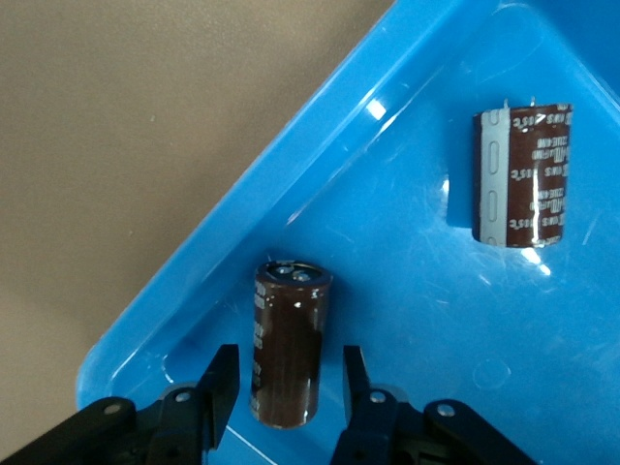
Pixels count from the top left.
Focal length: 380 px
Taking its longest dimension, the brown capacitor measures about 7 cm.
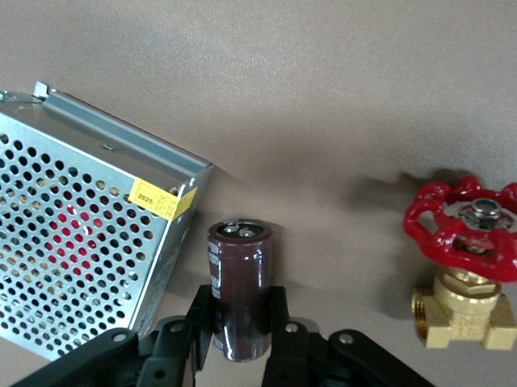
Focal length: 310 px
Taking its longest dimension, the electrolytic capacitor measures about 7 cm.
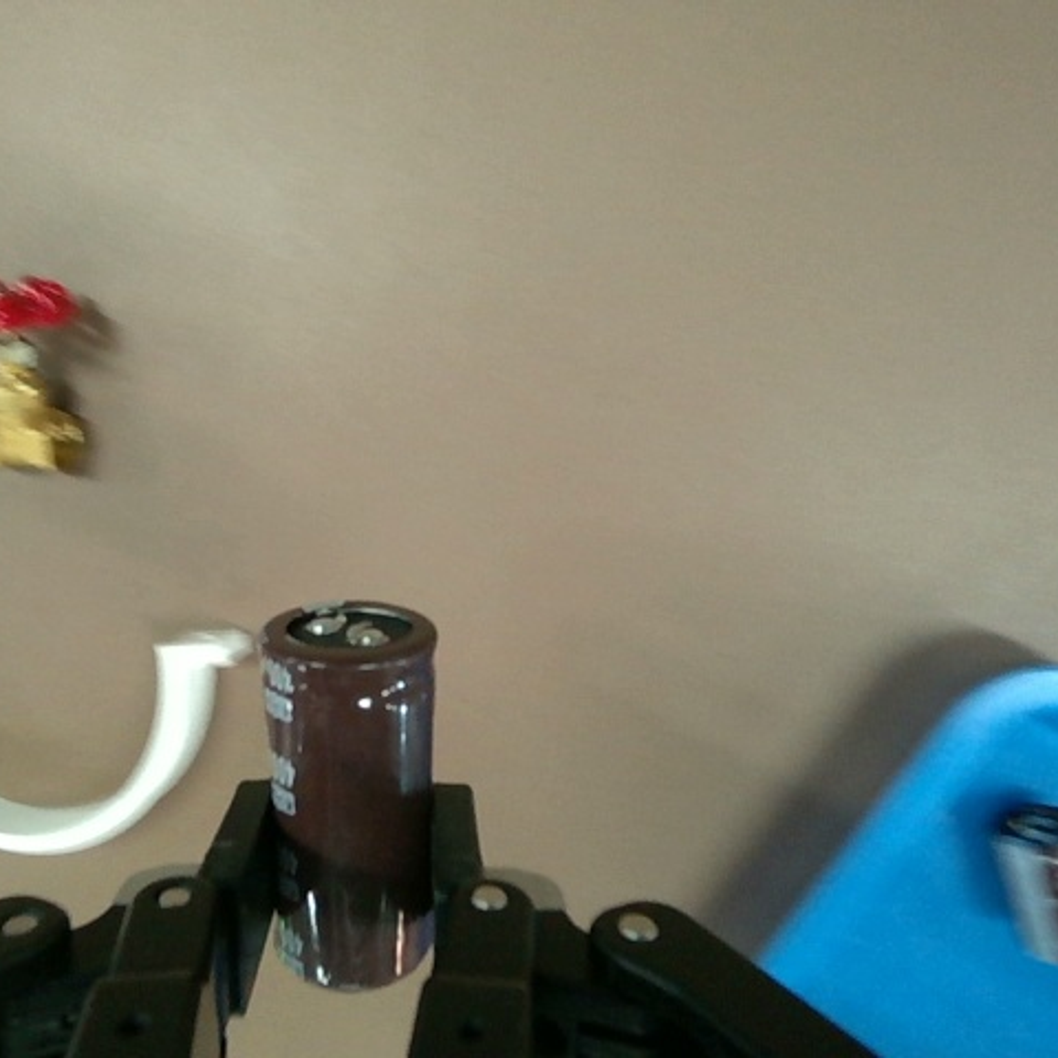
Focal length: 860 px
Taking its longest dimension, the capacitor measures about 7 cm.
